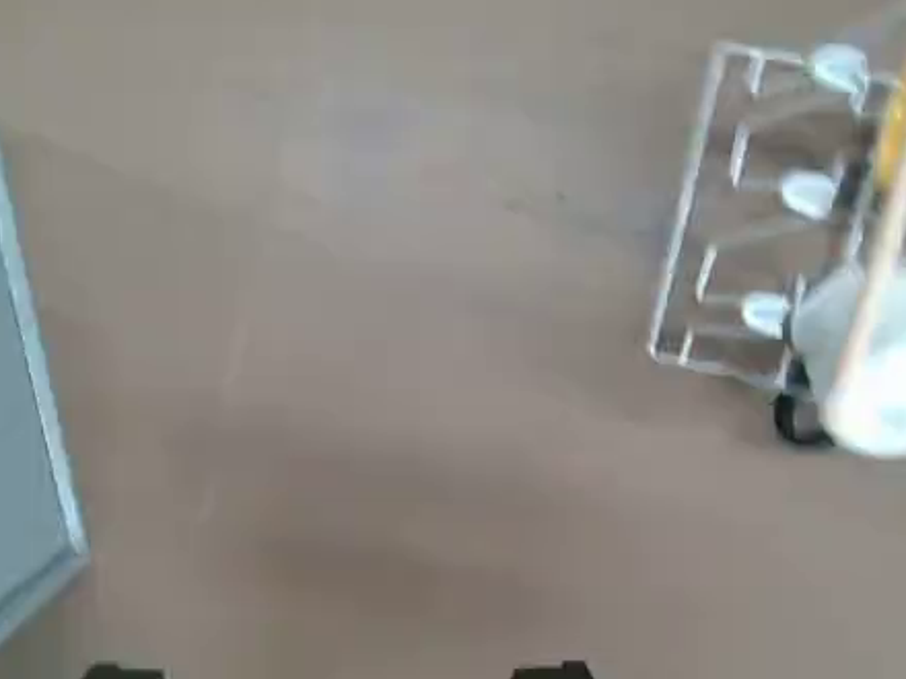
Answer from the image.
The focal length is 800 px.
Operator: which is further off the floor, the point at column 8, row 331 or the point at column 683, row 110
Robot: the point at column 8, row 331
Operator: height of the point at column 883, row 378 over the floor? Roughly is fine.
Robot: approximately 155 millimetres
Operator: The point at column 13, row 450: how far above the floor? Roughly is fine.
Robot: approximately 65 millimetres
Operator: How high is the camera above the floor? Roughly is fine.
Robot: approximately 616 millimetres
